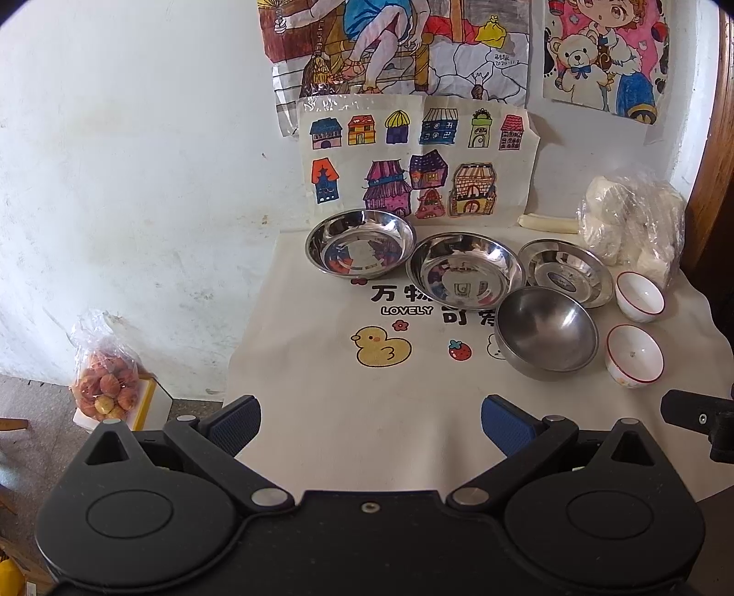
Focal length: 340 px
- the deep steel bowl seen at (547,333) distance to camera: 14.5 in
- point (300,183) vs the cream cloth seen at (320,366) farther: Point (300,183)
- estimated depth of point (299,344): 16.4 in
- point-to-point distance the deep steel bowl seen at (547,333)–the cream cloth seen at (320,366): 10.6 in
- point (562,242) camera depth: 19.4 in
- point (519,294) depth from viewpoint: 15.0 in
